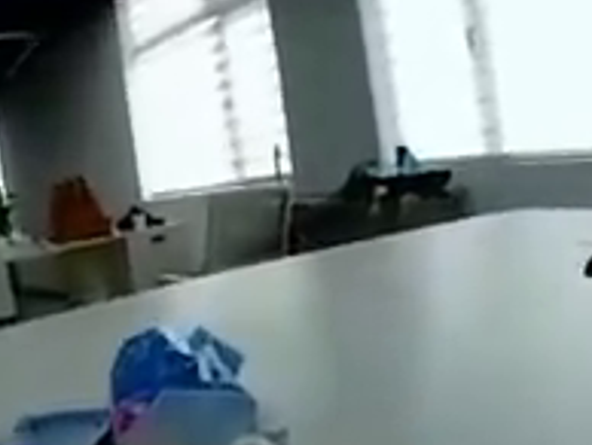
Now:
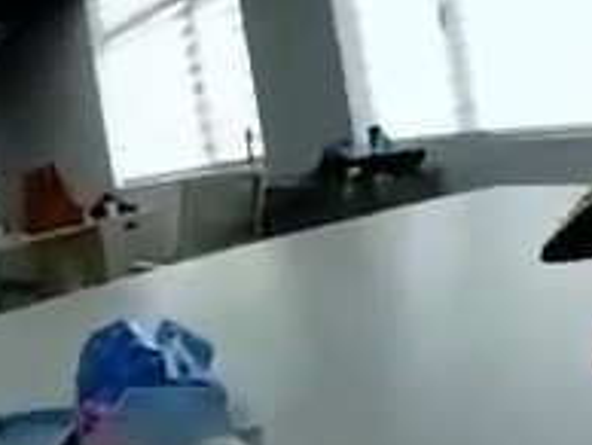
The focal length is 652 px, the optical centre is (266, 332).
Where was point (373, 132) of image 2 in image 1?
[400, 152]
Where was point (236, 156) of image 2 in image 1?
[264, 173]
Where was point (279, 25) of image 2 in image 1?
[309, 44]
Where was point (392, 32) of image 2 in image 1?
[420, 53]
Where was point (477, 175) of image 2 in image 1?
[501, 197]
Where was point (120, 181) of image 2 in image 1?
[148, 194]
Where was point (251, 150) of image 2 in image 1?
[279, 167]
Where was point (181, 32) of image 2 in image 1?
[212, 48]
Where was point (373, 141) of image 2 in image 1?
[400, 161]
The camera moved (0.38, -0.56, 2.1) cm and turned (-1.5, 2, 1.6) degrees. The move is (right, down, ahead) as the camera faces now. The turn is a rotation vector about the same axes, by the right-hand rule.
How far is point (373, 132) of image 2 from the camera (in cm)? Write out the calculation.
Same point in image 1: (400, 152)
Lens distortion: too large to triangulate
Estimated depth ≈ 238.7 cm
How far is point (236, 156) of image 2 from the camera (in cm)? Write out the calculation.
Same point in image 1: (264, 173)
Lens distortion: small
Corrected for the turn = (264, 173) rotated by (1.5, -2, -1.6) degrees = (236, 155)
Parallax in y = 155 - 156 = -1 px, too small to triangulate
Estimated depth ≈ 376.0 cm
